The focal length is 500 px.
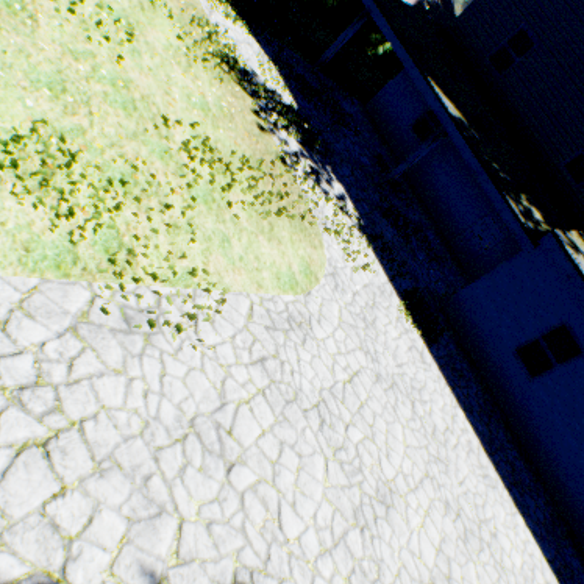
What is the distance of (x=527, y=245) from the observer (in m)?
12.9

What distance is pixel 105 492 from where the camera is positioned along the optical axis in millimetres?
4228

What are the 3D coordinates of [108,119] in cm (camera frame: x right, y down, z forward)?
(-257, -240, 756)

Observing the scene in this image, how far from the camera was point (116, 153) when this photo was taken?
284 inches

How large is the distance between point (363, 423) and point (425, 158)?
49.1 ft

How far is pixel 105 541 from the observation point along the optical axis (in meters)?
3.98

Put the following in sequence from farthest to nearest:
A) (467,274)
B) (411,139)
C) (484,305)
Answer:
(411,139)
(467,274)
(484,305)

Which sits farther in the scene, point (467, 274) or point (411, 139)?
point (411, 139)

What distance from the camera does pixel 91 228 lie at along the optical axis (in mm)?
6013

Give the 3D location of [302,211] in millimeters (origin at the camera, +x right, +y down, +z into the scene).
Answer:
(241, -1639, 10700)

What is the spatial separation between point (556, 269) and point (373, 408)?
730 centimetres

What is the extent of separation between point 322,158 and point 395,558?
10190mm

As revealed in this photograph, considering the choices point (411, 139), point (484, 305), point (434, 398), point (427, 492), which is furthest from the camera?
point (411, 139)

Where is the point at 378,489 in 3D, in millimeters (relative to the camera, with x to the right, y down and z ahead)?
(1273, 2895, 6979)

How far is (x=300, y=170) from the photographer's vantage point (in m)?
12.0

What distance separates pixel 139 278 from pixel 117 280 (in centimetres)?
30

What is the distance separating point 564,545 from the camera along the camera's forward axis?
10.8 metres

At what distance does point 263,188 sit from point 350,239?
2.78 m

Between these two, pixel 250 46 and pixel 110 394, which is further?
pixel 250 46

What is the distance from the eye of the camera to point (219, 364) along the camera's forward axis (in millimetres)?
6171

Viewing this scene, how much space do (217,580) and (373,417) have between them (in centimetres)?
419

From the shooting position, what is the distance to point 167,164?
800 cm

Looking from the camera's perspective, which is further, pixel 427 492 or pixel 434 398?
pixel 434 398
